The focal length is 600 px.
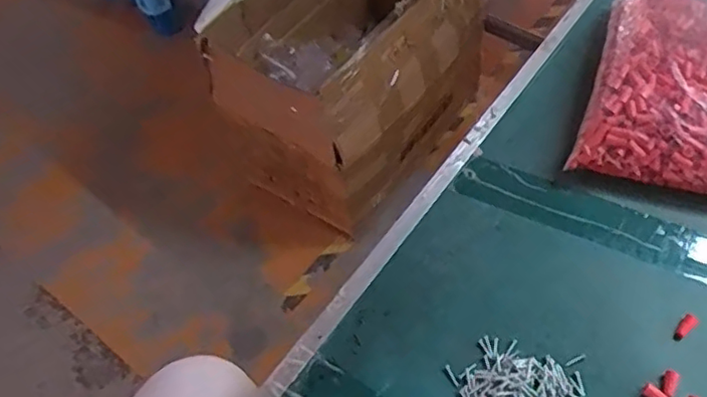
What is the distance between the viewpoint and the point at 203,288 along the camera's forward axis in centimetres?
151.3

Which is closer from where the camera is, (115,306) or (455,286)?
(455,286)

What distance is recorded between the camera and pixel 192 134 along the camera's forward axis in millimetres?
1680

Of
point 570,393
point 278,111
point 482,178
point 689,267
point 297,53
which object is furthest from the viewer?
point 297,53

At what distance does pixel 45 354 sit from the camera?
148.0 cm

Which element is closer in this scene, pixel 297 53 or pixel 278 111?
pixel 278 111

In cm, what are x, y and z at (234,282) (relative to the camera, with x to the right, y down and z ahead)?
(-26.9, 19.5, 147.4)

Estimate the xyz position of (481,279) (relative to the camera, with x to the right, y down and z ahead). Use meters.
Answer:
(0.129, 0.080, 0.589)

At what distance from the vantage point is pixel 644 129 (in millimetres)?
608

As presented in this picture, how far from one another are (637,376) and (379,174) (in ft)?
3.014

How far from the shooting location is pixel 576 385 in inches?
20.32

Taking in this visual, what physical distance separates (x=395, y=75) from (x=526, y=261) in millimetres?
749

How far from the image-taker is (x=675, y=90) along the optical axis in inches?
24.54

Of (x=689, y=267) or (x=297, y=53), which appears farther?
(x=297, y=53)

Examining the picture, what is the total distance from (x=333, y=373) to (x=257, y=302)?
0.895 meters

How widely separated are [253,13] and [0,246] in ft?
2.998

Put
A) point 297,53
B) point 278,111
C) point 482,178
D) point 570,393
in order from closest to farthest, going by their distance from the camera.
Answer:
point 570,393, point 482,178, point 278,111, point 297,53

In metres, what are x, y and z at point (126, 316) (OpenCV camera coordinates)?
(-0.526, 0.275, 1.528)

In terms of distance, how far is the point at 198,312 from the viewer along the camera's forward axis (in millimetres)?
1478

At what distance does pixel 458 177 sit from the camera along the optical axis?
674 mm

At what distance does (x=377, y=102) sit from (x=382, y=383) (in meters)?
0.810

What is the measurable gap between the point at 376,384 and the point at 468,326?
100mm

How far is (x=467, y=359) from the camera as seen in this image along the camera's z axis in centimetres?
54.4
